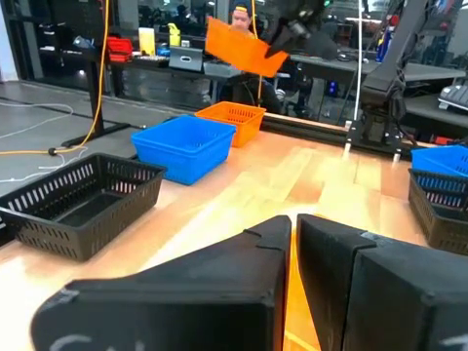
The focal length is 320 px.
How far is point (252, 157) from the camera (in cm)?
66.3
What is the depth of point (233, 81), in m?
2.07
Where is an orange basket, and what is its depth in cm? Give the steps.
Pixel: (238, 49)
Opposite edges: (234, 65), (248, 36)
Size in the image = √((248 - 234)² + (65 - 36)²) = 32 px
True size ≈ 5.6 cm
Distance from the camera = focal length × true size / size in the image = 320 × 5.6 / 32 = 56.0 cm
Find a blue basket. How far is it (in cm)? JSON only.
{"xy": [199, 150], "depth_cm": 49.3}
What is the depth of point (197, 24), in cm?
285.7
